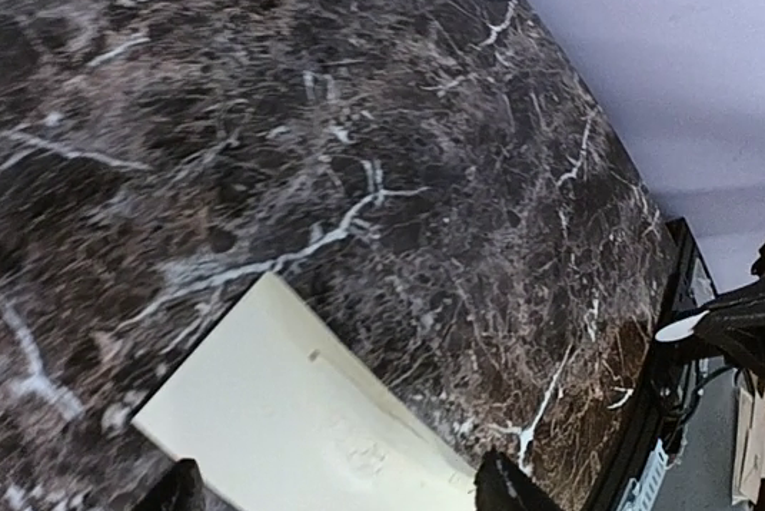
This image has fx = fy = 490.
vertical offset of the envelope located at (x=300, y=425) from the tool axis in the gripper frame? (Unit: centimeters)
11.5 cm down
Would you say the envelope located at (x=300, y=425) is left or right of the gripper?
Left
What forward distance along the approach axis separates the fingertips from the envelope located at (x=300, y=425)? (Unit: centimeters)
12.0 cm
